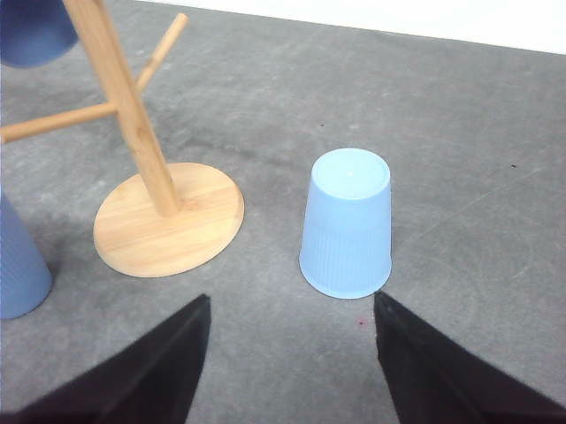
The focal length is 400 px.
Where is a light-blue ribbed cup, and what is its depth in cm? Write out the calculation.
Pixel: (345, 256)
Opposite edges: (345, 148), (345, 298)
Size in the image = 298 - 148 = 150 px
Physical size ≈ 12.5 cm
Distance from the camera = focal length * physical size / size in the image = 400 * 12.5 / 150 = 33.3 cm
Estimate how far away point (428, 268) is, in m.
0.36
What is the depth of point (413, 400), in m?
0.09
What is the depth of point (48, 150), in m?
0.50
